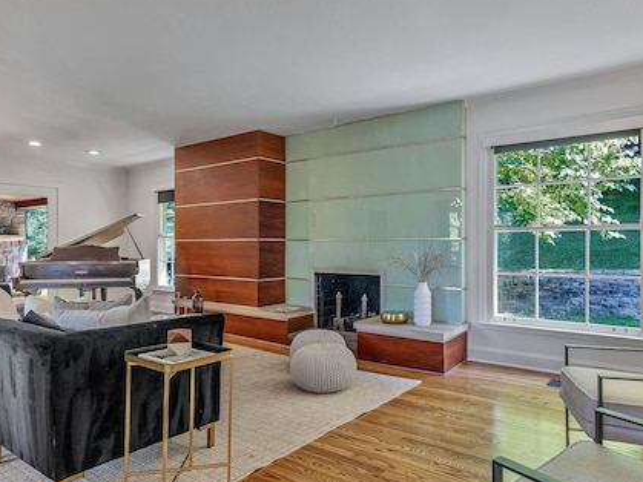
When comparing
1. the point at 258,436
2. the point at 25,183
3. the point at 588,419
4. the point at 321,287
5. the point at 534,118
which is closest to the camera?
the point at 588,419

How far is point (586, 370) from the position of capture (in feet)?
7.89

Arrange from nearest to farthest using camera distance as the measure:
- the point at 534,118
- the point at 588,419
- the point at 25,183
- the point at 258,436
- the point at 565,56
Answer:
the point at 588,419
the point at 258,436
the point at 565,56
the point at 534,118
the point at 25,183

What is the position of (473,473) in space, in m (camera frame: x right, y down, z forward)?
(0.77, 1.17, 2.18)

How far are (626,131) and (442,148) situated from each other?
1583mm

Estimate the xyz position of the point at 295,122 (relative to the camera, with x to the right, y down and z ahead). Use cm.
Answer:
(-28, -134, 531)

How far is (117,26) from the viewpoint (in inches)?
123

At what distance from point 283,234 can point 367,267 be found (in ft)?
4.61

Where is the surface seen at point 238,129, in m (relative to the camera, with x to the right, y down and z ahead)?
(-0.99, -1.34, 5.73)

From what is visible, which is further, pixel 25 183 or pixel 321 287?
pixel 25 183

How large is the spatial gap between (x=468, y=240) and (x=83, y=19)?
351 centimetres

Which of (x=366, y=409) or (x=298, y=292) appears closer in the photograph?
(x=366, y=409)

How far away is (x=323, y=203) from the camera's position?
5.57 metres

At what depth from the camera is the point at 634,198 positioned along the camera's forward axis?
3.64 meters

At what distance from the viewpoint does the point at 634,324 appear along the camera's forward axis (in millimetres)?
3605

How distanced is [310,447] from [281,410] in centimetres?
63

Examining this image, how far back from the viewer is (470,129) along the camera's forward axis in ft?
14.6

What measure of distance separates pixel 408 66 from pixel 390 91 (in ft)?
1.90

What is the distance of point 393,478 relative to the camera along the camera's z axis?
7.14ft

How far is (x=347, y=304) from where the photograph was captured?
5496 mm

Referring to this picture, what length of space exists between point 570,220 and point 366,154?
7.34ft

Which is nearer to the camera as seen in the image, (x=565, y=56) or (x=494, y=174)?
(x=565, y=56)

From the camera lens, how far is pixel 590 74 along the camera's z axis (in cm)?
373
